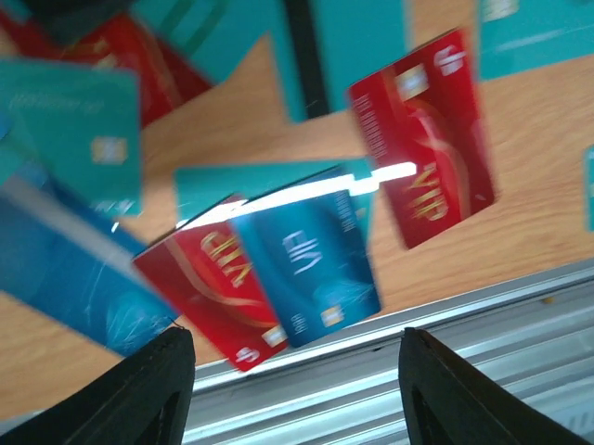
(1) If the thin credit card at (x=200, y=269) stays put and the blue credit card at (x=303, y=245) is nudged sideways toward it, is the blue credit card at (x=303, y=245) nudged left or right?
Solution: left
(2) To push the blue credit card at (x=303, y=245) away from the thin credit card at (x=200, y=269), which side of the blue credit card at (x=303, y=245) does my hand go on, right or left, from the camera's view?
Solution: left
